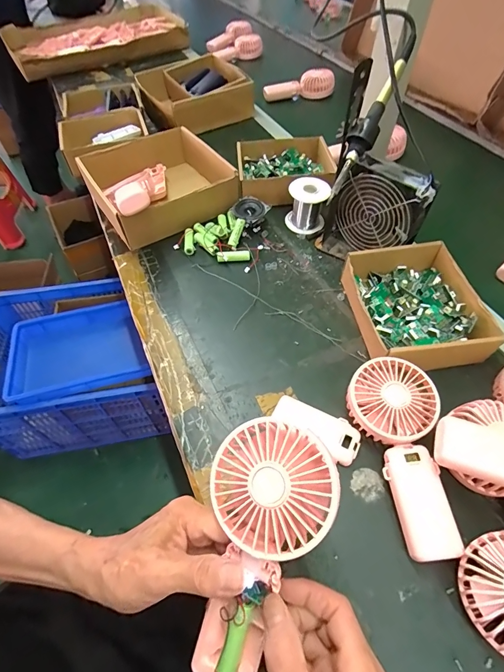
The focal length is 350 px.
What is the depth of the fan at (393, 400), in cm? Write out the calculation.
Edge pixels: (345, 399), (440, 399)
Actual size ≈ 10.2 cm
Size in the image = 440 − 345 = 95 px
Depth = focal length × actual size ÷ size in the image = 350 × 10.2 ÷ 95 = 37.6 cm
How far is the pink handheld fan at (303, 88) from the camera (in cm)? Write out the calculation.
Edge pixels: (263, 88), (334, 85)
Actual size ≈ 19.0 cm
Size in the image = √((334 − 263)² + (88 − 85)²) = 71 px
Depth = focal length × actual size ÷ size in the image = 350 × 19.0 ÷ 71 = 93.7 cm
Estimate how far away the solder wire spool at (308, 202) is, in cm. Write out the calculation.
Edge pixels: (307, 176), (307, 235)
Actual size ≈ 9.7 cm
Size in the image = 235 − 176 = 59 px
Depth = focal length × actual size ÷ size in the image = 350 × 9.7 ÷ 59 = 57.5 cm
